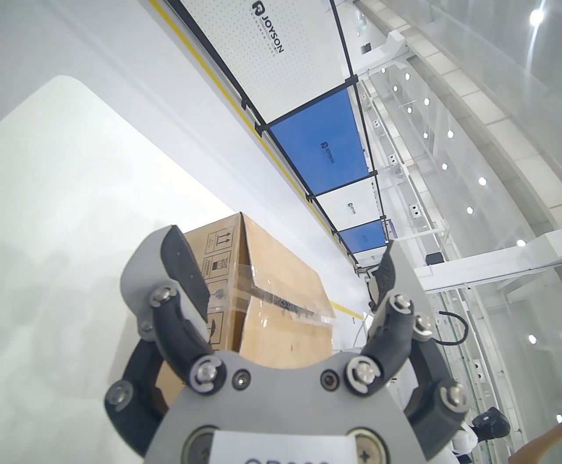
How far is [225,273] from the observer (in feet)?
0.844

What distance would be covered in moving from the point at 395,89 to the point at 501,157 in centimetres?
351.0

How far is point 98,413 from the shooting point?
0.217 m

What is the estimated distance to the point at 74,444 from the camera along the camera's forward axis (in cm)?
18.8

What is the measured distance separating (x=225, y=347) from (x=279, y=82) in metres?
2.379

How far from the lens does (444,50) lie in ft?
14.528

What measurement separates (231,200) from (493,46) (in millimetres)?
5777

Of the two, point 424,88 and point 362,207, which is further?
point 424,88

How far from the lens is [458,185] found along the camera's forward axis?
5743mm

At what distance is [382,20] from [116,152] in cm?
768.2

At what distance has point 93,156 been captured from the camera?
286 millimetres

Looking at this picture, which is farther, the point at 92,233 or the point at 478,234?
the point at 478,234

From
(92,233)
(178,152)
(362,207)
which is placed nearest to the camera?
(92,233)

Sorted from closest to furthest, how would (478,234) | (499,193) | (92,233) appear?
(92,233), (499,193), (478,234)

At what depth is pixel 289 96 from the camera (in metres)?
2.115

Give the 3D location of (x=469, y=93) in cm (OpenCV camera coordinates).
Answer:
(404.7, -306.9, 425.0)

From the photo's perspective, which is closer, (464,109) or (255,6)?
(255,6)

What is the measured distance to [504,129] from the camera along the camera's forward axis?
3.950 metres

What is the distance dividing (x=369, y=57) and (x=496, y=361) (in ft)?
27.501

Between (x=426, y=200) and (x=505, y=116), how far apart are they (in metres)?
2.673

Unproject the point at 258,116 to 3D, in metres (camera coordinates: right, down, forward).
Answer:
(-0.301, -1.278, 2.285)

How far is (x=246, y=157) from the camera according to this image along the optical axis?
6.647 feet

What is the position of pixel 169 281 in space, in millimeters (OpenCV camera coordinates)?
(-45, 19, 79)
